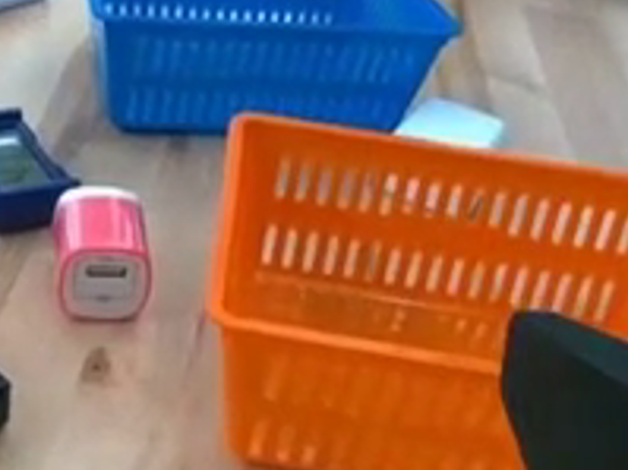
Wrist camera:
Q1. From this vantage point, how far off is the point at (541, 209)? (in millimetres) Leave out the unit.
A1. 338

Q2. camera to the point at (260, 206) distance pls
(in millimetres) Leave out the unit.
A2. 333

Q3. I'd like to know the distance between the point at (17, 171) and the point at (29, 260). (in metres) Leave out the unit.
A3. 0.04

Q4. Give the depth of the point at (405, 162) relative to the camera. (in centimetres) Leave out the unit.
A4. 33

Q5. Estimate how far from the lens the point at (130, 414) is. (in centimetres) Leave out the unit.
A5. 29

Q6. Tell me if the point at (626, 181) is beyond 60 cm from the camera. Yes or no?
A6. no

